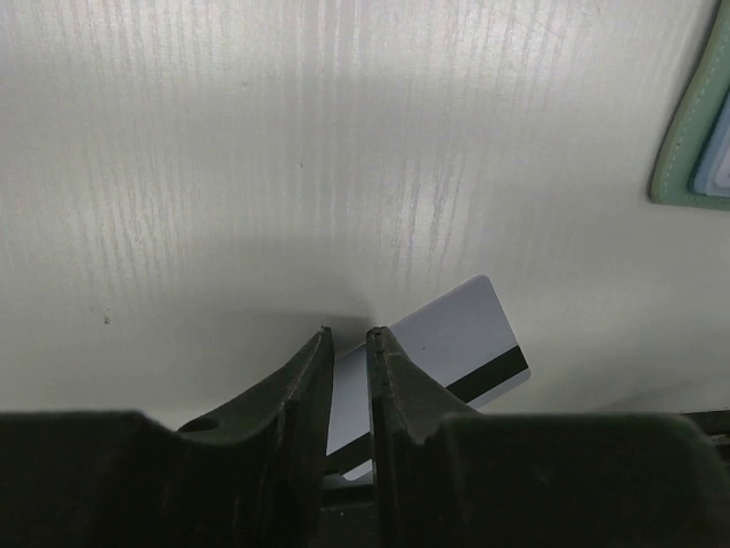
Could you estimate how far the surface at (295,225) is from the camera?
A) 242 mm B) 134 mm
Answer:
B) 134 mm
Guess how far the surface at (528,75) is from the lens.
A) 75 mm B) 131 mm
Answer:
B) 131 mm
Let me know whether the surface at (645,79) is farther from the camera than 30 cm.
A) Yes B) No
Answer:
B) No
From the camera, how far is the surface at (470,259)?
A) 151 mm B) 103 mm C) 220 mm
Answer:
A) 151 mm
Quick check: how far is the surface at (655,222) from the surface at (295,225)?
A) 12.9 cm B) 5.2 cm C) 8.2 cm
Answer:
A) 12.9 cm
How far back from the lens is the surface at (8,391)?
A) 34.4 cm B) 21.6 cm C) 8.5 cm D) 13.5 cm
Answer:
D) 13.5 cm
